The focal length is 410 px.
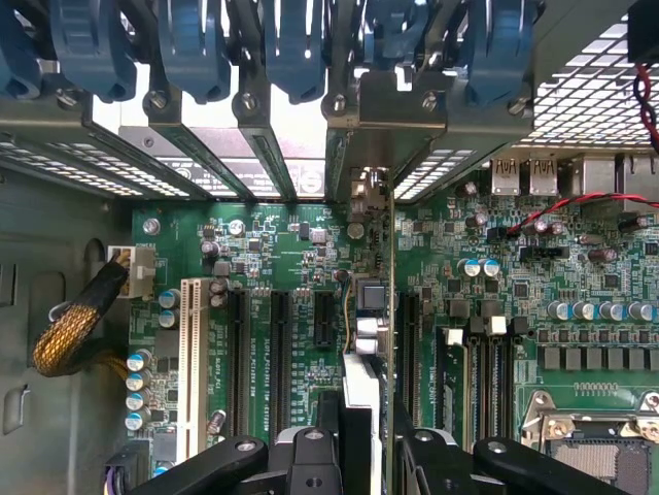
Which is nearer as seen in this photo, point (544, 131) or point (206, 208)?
point (544, 131)

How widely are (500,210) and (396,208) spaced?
52 mm

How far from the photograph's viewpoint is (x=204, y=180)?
6.73 inches

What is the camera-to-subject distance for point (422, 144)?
0.104m

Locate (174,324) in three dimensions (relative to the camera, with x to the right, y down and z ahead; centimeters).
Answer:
(-7.4, 3.4, 19.3)

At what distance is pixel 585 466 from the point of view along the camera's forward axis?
0.646 feet

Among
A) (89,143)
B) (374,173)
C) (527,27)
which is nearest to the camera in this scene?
(527,27)

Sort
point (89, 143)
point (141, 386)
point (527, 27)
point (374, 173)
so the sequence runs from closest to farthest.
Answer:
point (527, 27) → point (89, 143) → point (374, 173) → point (141, 386)

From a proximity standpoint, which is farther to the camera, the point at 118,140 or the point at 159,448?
the point at 159,448

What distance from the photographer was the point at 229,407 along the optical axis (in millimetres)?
197

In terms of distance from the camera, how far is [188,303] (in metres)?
0.186

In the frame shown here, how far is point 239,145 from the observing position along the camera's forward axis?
201mm

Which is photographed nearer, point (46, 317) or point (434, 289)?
point (46, 317)

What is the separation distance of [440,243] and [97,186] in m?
0.157

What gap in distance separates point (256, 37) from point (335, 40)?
0.017 m

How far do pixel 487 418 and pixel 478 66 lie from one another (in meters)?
0.173

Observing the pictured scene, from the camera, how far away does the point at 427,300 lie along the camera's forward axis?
0.201 meters

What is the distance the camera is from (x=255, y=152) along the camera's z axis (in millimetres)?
114

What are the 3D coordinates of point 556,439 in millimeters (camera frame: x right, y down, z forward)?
(112, 92, 196)

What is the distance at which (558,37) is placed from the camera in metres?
0.086

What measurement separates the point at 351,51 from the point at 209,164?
0.064 metres

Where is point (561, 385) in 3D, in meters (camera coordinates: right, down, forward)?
(0.116, 0.066, 0.200)
